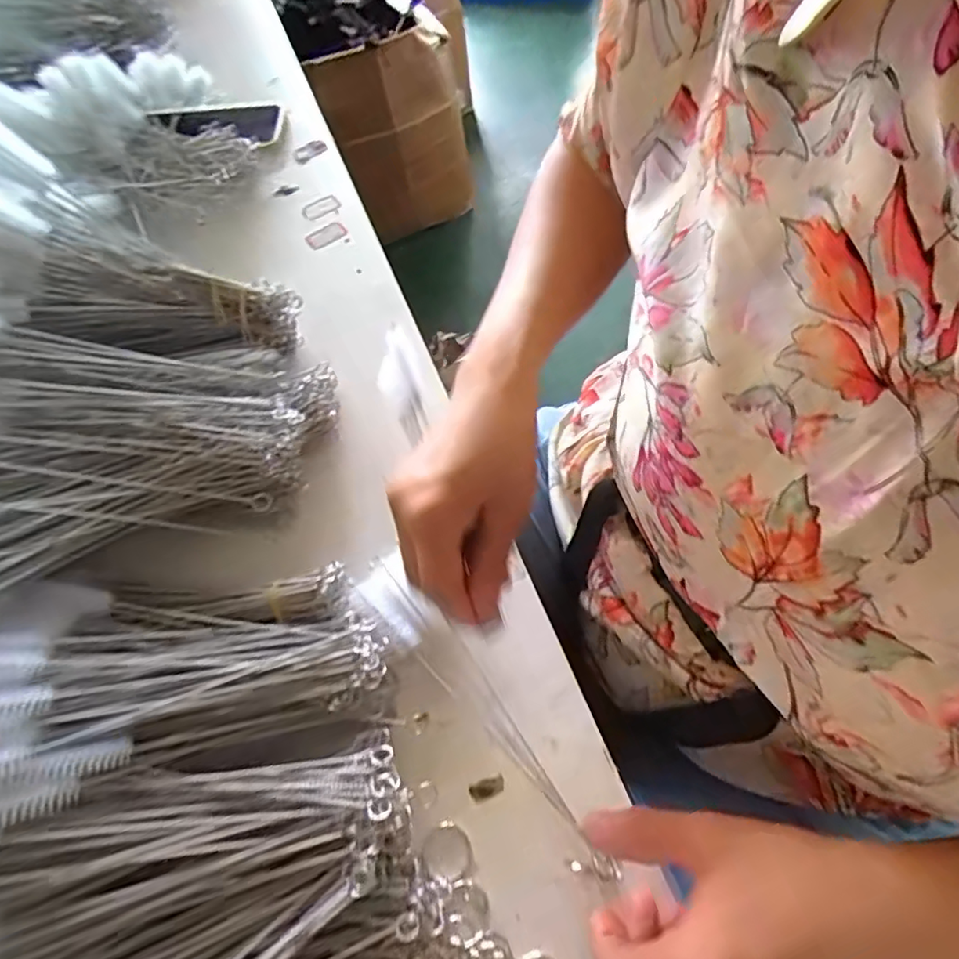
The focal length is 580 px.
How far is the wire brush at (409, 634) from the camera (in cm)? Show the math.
Edges: (361, 578), (621, 877)
Physical span parallel to the image plane ≈ 21.7 cm
Span in the image = sqrt((621 - 361)^2 + (877 - 578)^2) = 396 px
Depth = focal length * physical span / span in the image = 580 * 21.7 / 396 = 31.8 cm
